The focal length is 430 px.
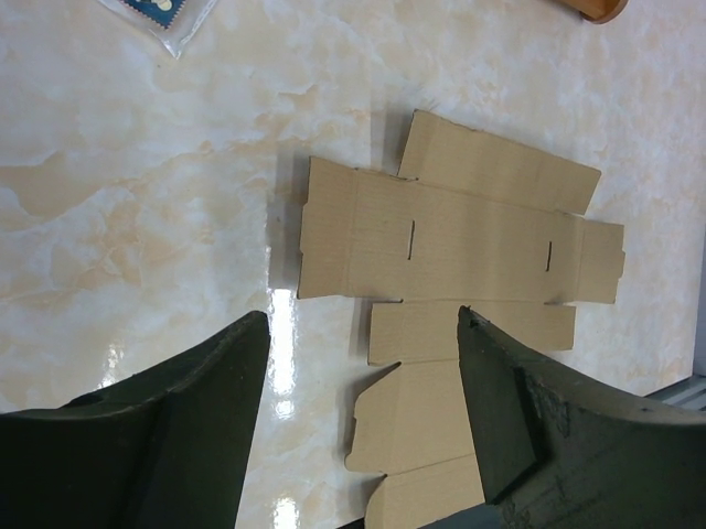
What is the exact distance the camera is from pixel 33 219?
0.671 ft

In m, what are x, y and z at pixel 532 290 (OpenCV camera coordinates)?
(0.167, 0.024, 0.412)

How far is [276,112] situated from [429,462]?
0.299 metres

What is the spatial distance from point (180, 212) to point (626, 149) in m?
0.482

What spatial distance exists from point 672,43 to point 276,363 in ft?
1.957

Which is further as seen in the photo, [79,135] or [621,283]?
[621,283]

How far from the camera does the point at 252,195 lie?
26.1 centimetres

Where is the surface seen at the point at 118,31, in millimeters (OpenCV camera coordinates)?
(-122, -118, 216)

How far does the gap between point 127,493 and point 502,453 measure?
3.08 inches

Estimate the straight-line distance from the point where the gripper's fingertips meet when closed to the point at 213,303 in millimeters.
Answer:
136

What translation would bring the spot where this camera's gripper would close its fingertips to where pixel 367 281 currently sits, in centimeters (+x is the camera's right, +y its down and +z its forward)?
(0.6, -0.7, 16.1)

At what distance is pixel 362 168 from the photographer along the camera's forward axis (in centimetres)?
30.1

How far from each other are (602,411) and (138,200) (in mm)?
232

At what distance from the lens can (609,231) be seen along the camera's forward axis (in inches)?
17.93

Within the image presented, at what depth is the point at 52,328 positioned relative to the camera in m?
0.213

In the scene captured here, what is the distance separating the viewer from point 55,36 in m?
0.203

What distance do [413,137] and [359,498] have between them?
0.889ft

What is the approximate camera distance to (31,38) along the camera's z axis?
0.198 metres

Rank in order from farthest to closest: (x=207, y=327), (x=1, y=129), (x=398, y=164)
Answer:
(x=398, y=164) > (x=207, y=327) > (x=1, y=129)

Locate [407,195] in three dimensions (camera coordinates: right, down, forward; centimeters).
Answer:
(3.6, -5.2, 32.1)

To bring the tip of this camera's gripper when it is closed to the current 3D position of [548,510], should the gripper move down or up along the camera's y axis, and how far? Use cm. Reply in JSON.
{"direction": "down", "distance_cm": 2.5}

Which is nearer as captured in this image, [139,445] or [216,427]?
[139,445]

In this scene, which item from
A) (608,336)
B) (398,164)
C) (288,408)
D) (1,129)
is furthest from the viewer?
(608,336)

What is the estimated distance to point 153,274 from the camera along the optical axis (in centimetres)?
23.6

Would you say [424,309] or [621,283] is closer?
[424,309]

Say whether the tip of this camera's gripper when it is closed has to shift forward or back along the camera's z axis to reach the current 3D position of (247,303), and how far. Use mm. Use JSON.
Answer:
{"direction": "forward", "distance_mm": 116}

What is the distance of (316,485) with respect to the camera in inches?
12.00
